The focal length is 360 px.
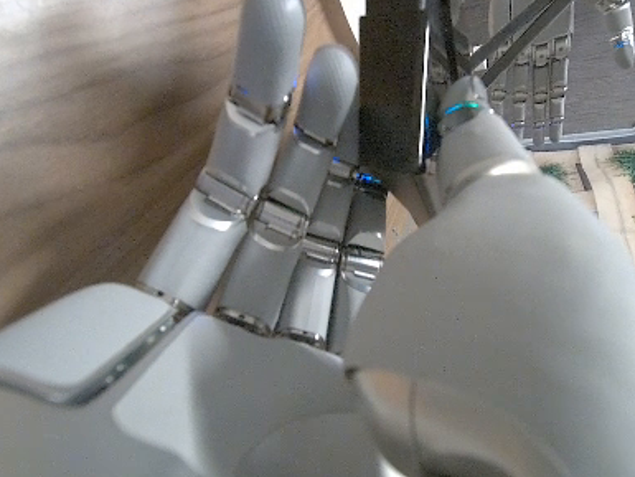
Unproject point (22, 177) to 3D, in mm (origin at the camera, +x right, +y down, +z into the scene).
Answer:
(-104, -20, 143)

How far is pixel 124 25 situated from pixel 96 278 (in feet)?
0.34

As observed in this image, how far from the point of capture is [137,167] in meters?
0.18

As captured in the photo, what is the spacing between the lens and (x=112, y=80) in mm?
170

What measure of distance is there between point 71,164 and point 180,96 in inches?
2.54

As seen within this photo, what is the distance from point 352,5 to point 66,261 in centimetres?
26.2

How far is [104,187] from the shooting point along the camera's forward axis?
16.7 centimetres

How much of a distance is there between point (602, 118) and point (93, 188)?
225.7 cm

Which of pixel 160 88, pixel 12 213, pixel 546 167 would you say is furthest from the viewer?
pixel 546 167

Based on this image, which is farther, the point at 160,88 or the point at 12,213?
the point at 160,88

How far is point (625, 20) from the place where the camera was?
0.38m

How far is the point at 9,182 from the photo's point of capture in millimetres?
139

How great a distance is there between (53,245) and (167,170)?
5.9 centimetres

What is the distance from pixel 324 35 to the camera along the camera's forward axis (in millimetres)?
299

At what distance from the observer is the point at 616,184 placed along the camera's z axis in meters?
0.81

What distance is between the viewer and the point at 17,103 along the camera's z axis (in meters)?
0.14

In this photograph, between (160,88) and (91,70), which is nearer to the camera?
(91,70)

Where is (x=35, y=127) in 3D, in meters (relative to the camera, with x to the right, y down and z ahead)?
(-0.102, -0.037, 0.146)

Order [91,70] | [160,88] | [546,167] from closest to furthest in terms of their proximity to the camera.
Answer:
[91,70] → [160,88] → [546,167]

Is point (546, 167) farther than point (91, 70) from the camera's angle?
Yes

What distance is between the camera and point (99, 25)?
0.17m

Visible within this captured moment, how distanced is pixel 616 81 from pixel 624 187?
4.011 feet

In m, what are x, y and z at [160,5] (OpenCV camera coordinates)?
(-0.075, -0.104, 0.190)
